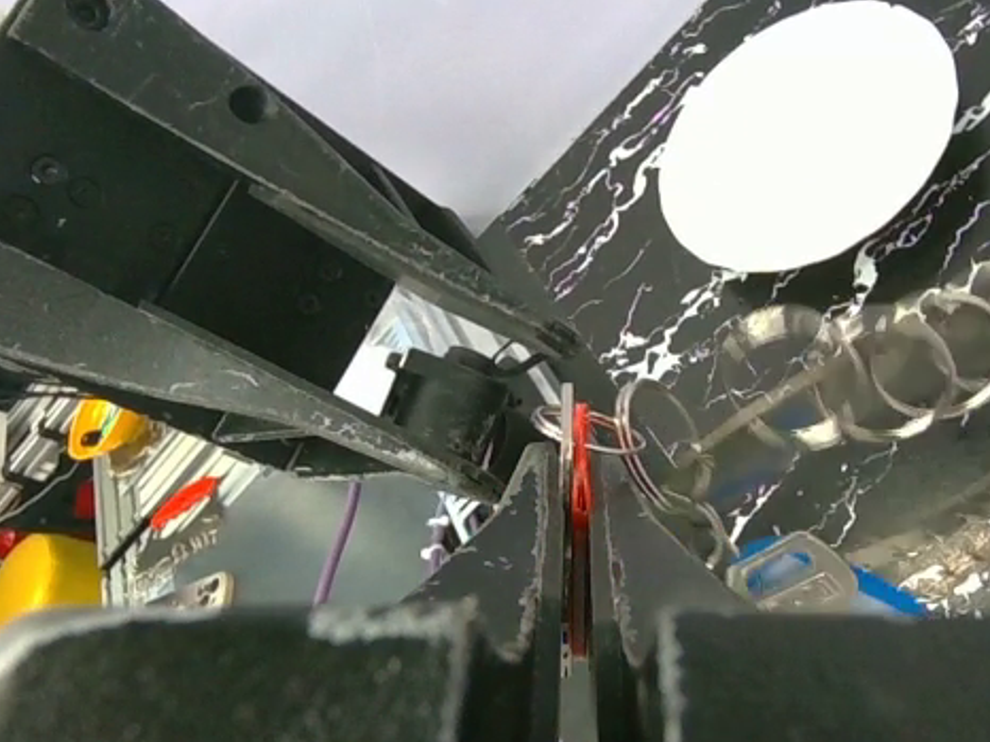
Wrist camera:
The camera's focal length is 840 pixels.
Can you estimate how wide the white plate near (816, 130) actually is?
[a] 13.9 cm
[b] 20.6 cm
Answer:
b
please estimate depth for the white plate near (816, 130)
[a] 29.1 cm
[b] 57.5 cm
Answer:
b
